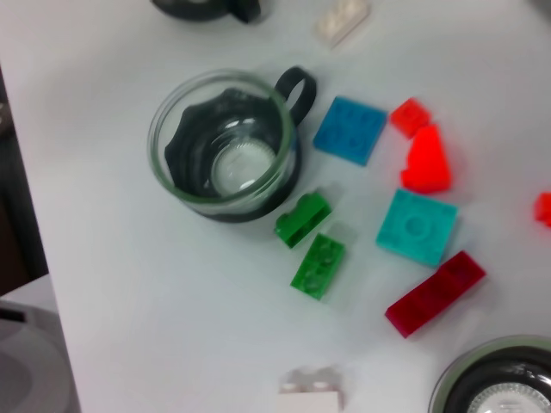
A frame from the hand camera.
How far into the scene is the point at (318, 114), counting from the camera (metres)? 0.303 m
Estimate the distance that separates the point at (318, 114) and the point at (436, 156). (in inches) 2.9 in
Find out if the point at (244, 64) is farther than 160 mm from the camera yes
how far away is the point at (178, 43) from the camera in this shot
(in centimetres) 34.3 cm
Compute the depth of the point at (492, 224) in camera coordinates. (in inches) 10.3 in
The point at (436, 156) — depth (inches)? 10.5 in
